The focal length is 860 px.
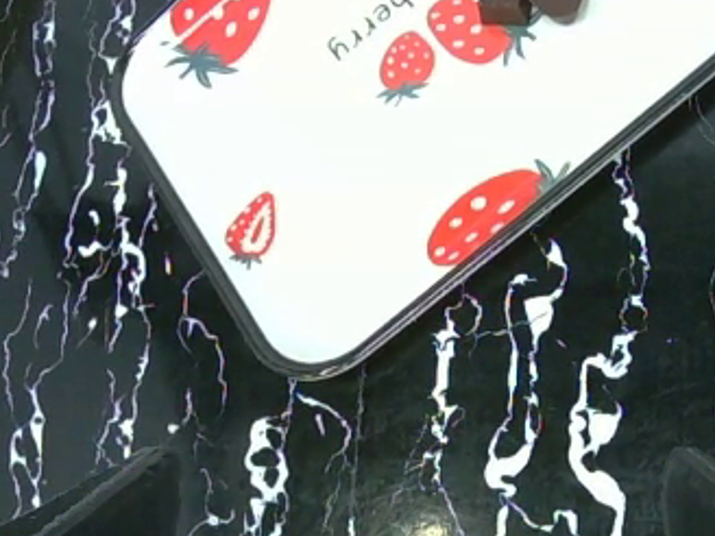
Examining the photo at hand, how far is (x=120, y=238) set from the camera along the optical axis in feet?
1.731

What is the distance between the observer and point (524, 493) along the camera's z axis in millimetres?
378

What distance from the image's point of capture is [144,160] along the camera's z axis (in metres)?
0.519

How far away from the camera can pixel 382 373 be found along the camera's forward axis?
0.427m

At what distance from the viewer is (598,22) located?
42.9cm

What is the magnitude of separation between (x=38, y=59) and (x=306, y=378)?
0.324 metres

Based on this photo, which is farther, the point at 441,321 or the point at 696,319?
the point at 441,321

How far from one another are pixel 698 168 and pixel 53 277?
0.380 meters

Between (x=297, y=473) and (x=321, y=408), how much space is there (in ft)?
0.116

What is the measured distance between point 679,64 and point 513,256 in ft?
0.388

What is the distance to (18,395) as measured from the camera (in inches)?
20.73

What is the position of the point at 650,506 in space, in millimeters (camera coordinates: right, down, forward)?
(127, 103, 352)

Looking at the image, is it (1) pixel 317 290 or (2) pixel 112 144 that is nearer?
(1) pixel 317 290

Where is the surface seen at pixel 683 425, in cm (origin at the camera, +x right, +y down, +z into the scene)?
(14.2, 6.8, 35.7)

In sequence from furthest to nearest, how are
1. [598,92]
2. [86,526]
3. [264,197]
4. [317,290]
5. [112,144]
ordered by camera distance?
1. [112,144]
2. [264,197]
3. [317,290]
4. [598,92]
5. [86,526]

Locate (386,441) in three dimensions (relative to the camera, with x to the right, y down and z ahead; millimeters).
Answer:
(15, 85, 415)

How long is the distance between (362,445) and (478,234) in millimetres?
119

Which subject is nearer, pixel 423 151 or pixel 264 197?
pixel 423 151

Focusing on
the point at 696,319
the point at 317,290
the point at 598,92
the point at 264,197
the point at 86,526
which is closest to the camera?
the point at 86,526

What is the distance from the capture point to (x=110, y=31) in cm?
58.5

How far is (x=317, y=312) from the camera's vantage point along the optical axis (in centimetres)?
44.5

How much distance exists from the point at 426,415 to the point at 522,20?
0.679 ft

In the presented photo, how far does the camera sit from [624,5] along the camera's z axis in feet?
1.397
